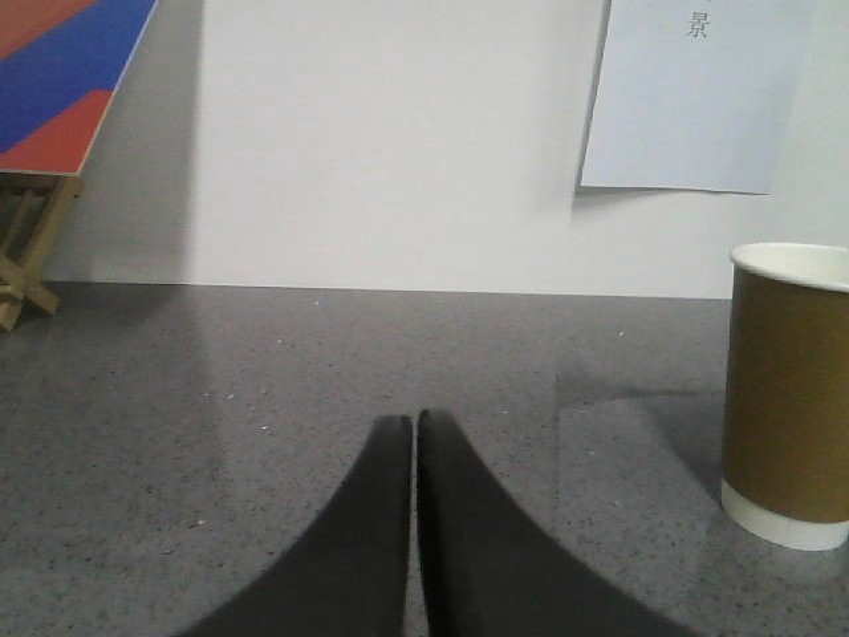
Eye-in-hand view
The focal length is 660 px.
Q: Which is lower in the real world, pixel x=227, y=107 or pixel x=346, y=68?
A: pixel x=227, y=107
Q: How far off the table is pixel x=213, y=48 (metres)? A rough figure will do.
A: 0.23 meters
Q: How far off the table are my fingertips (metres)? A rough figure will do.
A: 0.13 meters
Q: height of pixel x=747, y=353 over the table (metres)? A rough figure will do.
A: 0.09 meters
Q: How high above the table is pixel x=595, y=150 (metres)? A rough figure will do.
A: 0.15 meters
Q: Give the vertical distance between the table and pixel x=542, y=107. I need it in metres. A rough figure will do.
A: 0.19 meters
